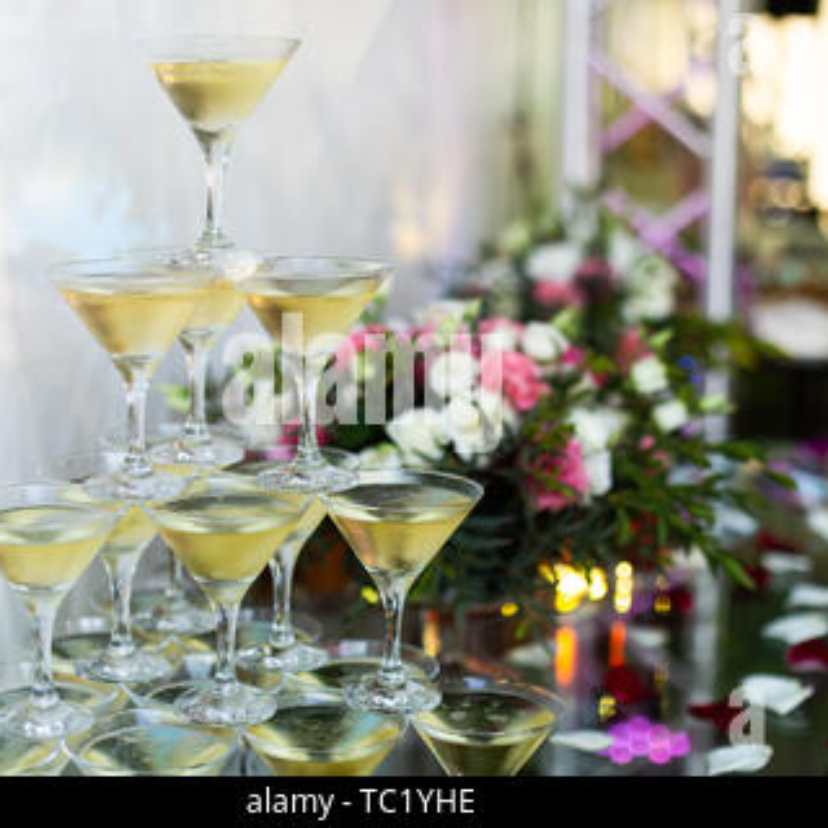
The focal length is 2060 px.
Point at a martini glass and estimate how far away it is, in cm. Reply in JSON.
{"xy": [37, 578], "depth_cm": 124.9}
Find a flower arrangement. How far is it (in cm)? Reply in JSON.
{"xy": [552, 410], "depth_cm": 174.6}
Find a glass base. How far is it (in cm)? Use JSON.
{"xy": [135, 487], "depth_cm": 131.5}
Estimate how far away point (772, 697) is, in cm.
162.0
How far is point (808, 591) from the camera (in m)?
1.903
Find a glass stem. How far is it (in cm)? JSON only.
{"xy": [42, 653], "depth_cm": 129.0}
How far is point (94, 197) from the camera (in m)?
1.606
